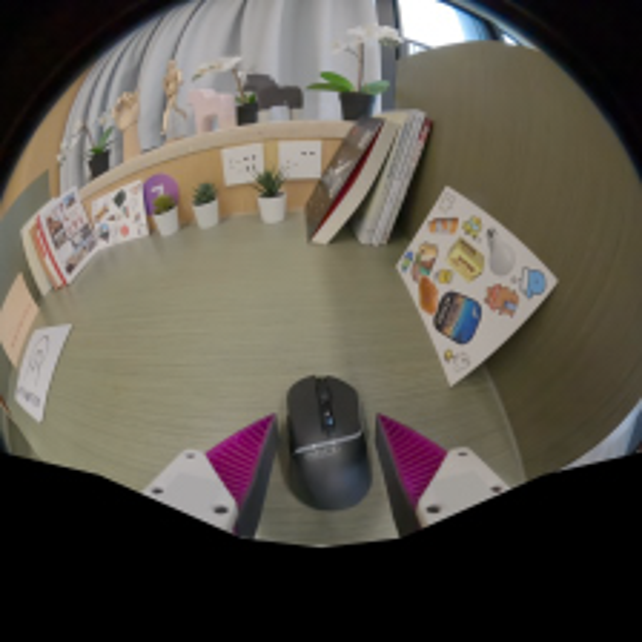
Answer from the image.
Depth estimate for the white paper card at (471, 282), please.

roughly 22.2 cm

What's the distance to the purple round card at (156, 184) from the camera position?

roughly 41.2 cm

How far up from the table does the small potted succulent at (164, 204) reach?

roughly 8.2 cm

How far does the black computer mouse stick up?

roughly 4.6 cm

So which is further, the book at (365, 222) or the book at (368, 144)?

the book at (365, 222)

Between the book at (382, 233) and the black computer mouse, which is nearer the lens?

the black computer mouse

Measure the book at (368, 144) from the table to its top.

roughly 20.2 cm

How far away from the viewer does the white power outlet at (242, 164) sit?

roughly 42.3 cm

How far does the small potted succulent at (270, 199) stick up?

roughly 10.0 cm

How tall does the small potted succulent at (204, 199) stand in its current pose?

roughly 8.8 cm

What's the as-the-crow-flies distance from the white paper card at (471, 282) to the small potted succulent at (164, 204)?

roughly 57.3 cm

